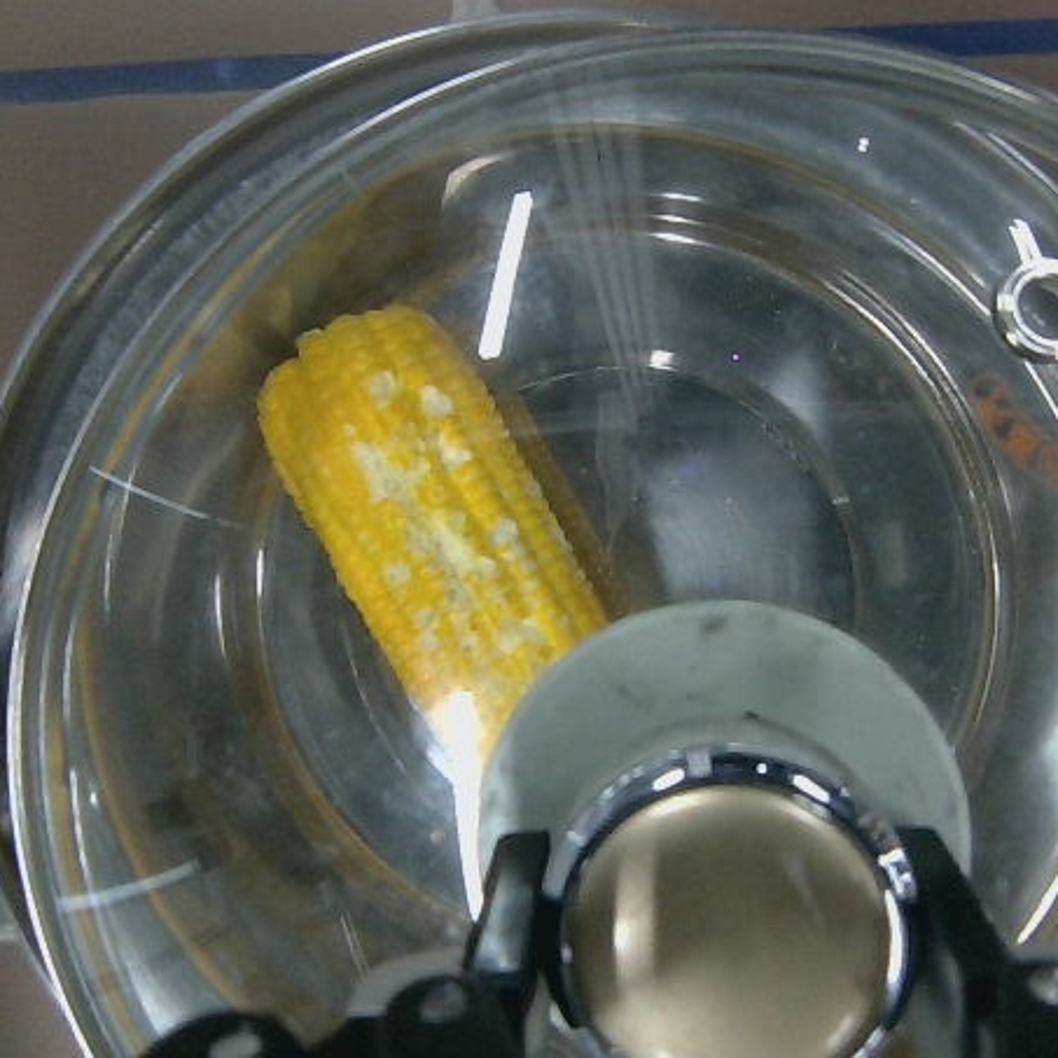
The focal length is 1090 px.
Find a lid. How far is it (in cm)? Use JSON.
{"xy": [851, 339], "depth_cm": 26.1}
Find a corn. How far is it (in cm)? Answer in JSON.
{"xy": [393, 451], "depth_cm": 23.5}
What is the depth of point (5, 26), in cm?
32.4
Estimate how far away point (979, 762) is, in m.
0.27
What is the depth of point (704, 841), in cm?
12.9
